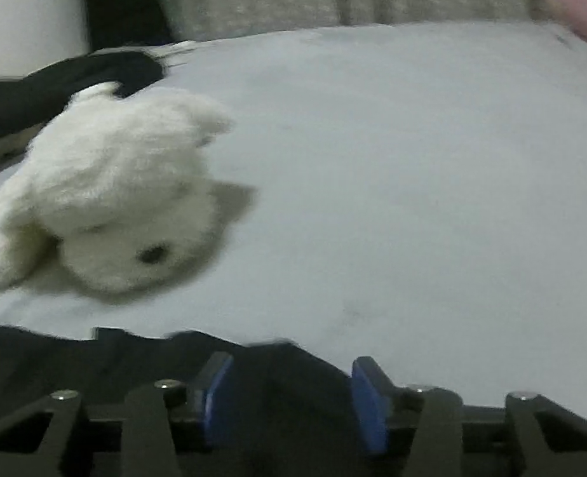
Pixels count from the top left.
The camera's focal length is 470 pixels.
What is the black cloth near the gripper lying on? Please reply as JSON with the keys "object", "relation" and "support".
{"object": "black cloth", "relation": "on", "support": "pale flat surface"}
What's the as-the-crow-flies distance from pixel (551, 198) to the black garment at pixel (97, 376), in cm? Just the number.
32.9
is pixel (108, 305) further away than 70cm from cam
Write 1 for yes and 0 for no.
0
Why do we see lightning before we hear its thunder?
Light travels much faster than sound, so the flash reaches us first.
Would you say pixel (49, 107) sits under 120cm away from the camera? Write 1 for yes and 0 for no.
1
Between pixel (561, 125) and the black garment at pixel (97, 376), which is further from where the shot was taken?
pixel (561, 125)
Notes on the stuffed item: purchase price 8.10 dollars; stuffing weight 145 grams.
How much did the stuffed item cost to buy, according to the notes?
The stuffed item cost 8.10 dollars.
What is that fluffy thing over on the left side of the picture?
It is a white plush toy.
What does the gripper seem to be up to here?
Probably picking up or handling black fabric
